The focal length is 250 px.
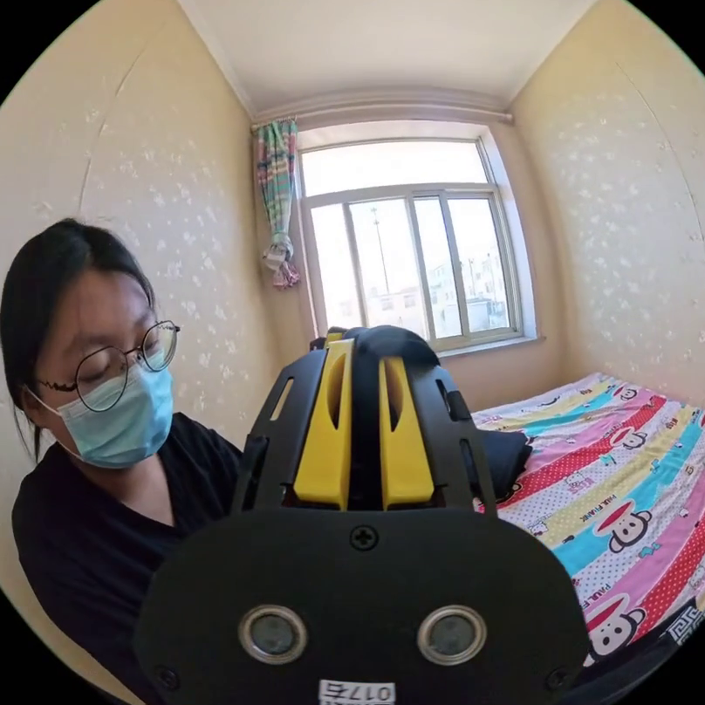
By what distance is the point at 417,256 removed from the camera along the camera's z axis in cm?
219.5

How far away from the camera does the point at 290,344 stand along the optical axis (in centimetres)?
219.4

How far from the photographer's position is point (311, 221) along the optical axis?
2207mm

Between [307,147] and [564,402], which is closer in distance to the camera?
[564,402]

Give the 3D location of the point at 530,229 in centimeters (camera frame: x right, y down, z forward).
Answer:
(170.5, -119.0, 181.3)

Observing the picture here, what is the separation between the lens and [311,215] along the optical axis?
2215mm

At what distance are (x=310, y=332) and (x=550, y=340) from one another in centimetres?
228.7

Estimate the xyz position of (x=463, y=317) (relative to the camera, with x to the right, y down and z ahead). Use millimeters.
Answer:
(1086, -347, 2243)

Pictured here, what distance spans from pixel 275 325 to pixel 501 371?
2.104 m

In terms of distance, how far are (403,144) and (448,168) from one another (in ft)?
1.868

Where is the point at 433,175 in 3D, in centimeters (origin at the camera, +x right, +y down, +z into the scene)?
(81.8, -184.5, 209.5)

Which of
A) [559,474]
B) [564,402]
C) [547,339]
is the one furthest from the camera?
[547,339]

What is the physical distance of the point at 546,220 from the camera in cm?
175.5

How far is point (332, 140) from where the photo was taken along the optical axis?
2132 millimetres

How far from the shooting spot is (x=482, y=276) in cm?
220.5

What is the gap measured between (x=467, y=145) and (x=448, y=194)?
794mm

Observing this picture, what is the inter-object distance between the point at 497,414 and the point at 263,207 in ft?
8.528

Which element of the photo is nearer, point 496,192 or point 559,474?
point 559,474

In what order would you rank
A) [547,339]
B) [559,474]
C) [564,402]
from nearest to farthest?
1. [559,474]
2. [564,402]
3. [547,339]

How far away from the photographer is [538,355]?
6.302ft

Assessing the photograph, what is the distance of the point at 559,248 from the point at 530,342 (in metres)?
0.991

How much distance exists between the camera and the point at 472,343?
2.154 metres

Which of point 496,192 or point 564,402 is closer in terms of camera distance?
point 564,402
